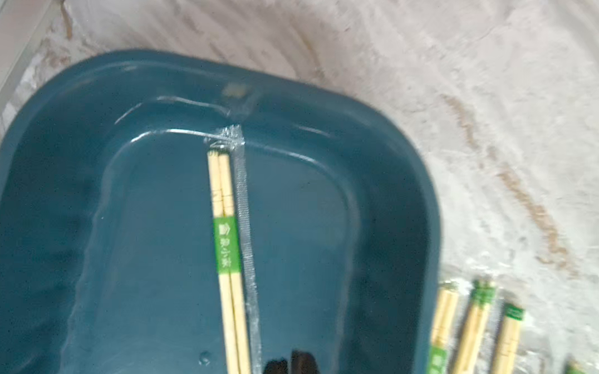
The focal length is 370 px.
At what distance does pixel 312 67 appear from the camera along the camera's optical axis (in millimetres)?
204

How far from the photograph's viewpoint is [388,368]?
16.2 cm

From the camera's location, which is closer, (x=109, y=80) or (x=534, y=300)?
(x=109, y=80)

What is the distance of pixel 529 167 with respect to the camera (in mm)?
219

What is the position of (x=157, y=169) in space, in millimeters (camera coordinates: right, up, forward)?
(-75, 9, 193)

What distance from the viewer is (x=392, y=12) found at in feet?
0.691

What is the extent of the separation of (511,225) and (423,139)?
6.8 cm

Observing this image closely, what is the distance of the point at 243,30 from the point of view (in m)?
0.200

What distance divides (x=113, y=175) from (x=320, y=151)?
10.8cm

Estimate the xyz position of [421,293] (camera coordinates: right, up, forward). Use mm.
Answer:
(46, -38, 148)

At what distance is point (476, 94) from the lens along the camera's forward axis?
21.6cm

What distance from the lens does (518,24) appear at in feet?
0.722

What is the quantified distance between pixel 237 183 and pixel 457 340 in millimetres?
143

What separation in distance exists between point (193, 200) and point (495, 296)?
0.562 feet

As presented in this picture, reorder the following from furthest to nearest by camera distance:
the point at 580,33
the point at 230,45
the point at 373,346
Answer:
the point at 580,33
the point at 230,45
the point at 373,346

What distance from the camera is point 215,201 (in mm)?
196

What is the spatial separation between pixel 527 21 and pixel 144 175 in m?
0.235

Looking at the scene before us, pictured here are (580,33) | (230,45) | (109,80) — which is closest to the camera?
(109,80)

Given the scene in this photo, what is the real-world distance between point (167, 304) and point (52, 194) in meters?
0.074

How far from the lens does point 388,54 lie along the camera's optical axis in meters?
0.210

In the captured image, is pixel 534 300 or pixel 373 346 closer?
pixel 373 346

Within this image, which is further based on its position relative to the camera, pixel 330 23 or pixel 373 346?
pixel 330 23

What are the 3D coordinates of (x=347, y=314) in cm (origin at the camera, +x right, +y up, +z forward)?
(2.5, -6.2, 20.2)
